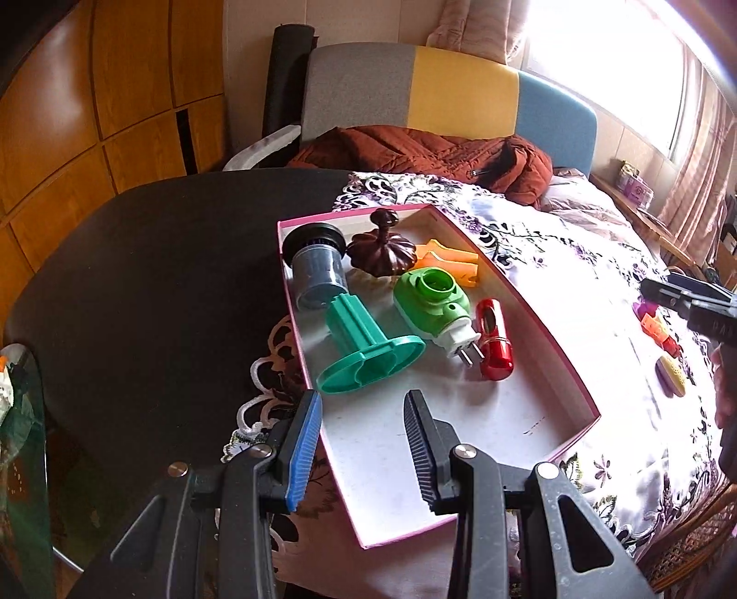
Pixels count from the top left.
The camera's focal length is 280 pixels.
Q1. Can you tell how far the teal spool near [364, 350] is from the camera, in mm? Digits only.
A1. 168

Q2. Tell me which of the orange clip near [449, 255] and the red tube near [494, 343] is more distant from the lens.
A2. orange clip

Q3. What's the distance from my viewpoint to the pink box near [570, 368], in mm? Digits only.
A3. 174

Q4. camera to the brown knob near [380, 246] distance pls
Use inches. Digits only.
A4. 9.4

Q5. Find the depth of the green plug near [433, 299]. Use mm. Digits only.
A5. 202

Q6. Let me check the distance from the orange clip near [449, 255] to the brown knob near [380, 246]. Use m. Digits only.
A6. 0.070

